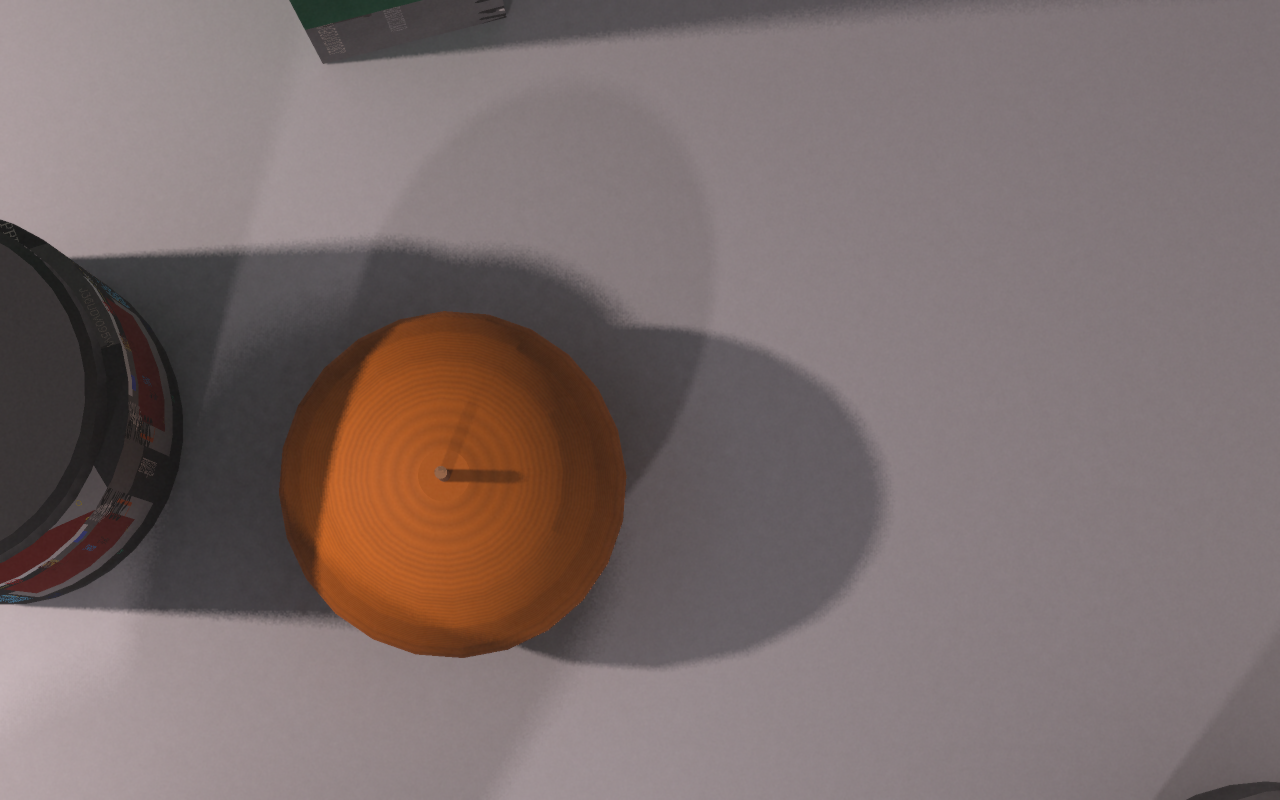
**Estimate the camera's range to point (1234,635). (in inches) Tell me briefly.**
It's roughly 27.4 in from the lens.

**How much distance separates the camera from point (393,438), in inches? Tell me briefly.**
Approximately 25.0 in.

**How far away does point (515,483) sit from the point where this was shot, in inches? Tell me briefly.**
25.0 in or so.

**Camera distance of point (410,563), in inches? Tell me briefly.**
Its depth is about 25.0 in.

